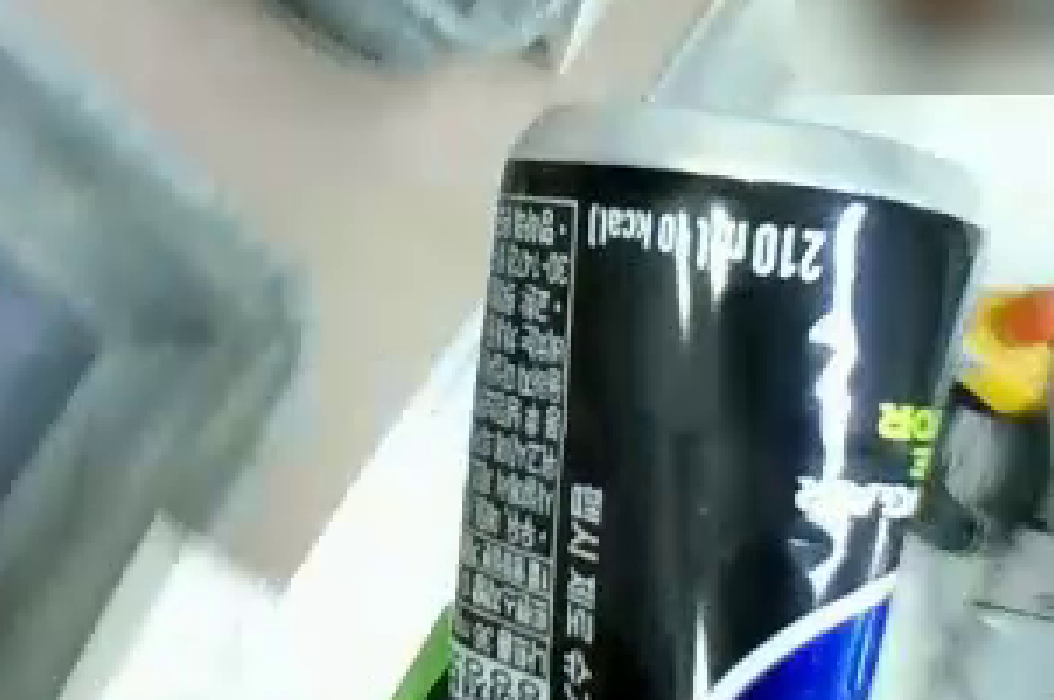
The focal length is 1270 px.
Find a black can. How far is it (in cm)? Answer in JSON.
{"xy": [726, 299], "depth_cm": 10.3}
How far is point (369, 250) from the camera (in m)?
0.45
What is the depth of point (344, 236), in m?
0.45
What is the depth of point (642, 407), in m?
0.11
